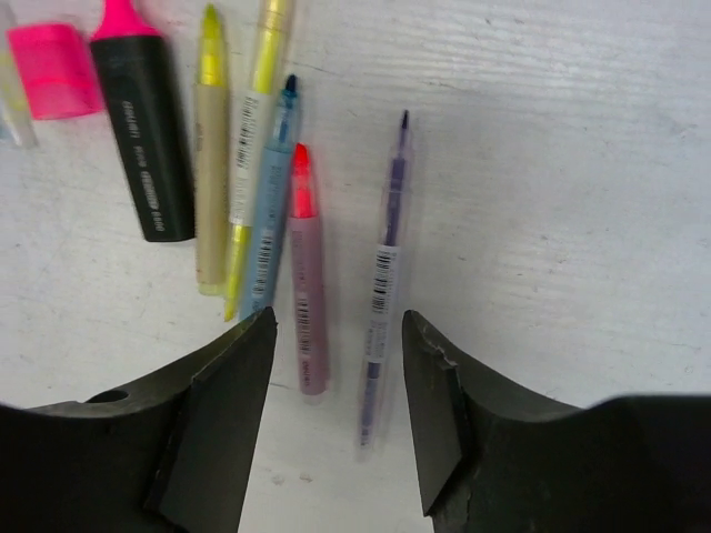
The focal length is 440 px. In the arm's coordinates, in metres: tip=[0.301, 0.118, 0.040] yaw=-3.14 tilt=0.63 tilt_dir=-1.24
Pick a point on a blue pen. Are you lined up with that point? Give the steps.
Blue pen: at (272, 200)
Going straight down, the gripper lands at: (355, 295)
Error right in the image ≈ -0.029 m
Error up in the image ≈ 0.038 m
Image right, in the arm's axes = (cos(yaw), sin(yaw)) = (cos(-3.14), sin(-3.14)) = (-1.000, -0.002)
Image up, in the arm's axes = (-sin(yaw), cos(yaw)) = (0.002, -1.000)
Move = error right × image right + error up × image up = -0.029 × (-1.000, -0.002) + 0.038 × (0.002, -1.000) = (0.029, -0.038) m
Goal = tip + move = (0.301, 0.118) + (0.029, -0.038) = (0.330, 0.080) m
Length of the move = √(0.029² + (-0.038)²) = 0.048 m
Lined up (within 0.02 m)? 0.048 ≥ 0.02, so no
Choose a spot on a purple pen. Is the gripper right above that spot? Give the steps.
Purple pen: at (383, 300)
Going straight down, the gripper lands at: (355, 295)
Error right in the image ≈ 0.012 m
Error up in the image ≈ 0.003 m
Image right, in the arm's axes = (cos(yaw), sin(yaw)) = (cos(-3.14), sin(-3.14)) = (-1.000, -0.002)
Image up, in the arm's axes = (-sin(yaw), cos(yaw)) = (0.002, -1.000)
Move = error right × image right + error up × image up = 0.012 × (-1.000, -0.002) + 0.003 × (0.002, -1.000) = (-0.012, -0.003) m
Goal = tip + move = (0.301, 0.118) + (-0.012, -0.003) = (0.289, 0.115) m
Length of the move = √((-0.012)² + (-0.003)²) = 0.012 m
Lined up (within 0.02 m)? 0.012 < 0.02, so yes
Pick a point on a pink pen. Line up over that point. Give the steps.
Pink pen: at (306, 278)
Going straight down, the gripper lands at: (355, 295)
Error right in the image ≈ -0.018 m
Error up in the image ≈ 0.009 m
Image right, in the arm's axes = (cos(yaw), sin(yaw)) = (cos(-3.14), sin(-3.14)) = (-1.000, -0.002)
Image up, in the arm's axes = (-sin(yaw), cos(yaw)) = (0.002, -1.000)
Move = error right × image right + error up × image up = -0.018 × (-1.000, -0.002) + 0.009 × (0.002, -1.000) = (0.018, -0.009) m
Goal = tip + move = (0.301, 0.118) + (0.018, -0.009) = (0.319, 0.109) m
Length of the move = √(0.018² + (-0.009)²) = 0.02012 m
Already lined up (within 0.02 m)? 0.02012 ≥ 0.02, so no
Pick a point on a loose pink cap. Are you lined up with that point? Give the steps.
Loose pink cap: at (50, 69)
Going straight down, the gripper lands at: (355, 295)
Error right in the image ≈ -0.111 m
Error up in the image ≈ 0.084 m
Image right, in the arm's axes = (cos(yaw), sin(yaw)) = (cos(-3.14), sin(-3.14)) = (-1.000, -0.002)
Image up, in the arm's axes = (-sin(yaw), cos(yaw)) = (0.002, -1.000)
Move = error right × image right + error up × image up = -0.111 × (-1.000, -0.002) + 0.084 × (0.002, -1.000) = (0.111, -0.084) m
Goal = tip + move = (0.301, 0.118) + (0.111, -0.084) = (0.412, 0.034) m
Length of the move = √(0.111² + (-0.084)²) = 0.139 m
Lined up (within 0.02 m)? 0.139 ≥ 0.02, so no
